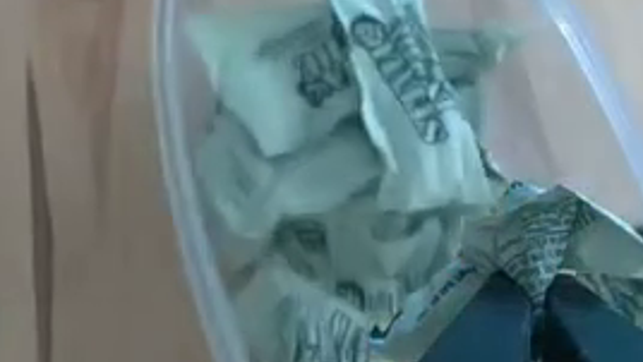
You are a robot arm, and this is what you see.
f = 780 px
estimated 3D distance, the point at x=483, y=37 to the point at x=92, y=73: 9.2 centimeters
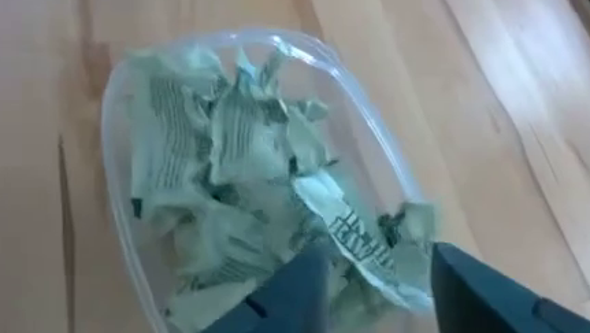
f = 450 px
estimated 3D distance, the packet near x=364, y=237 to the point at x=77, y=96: 14.2 centimeters
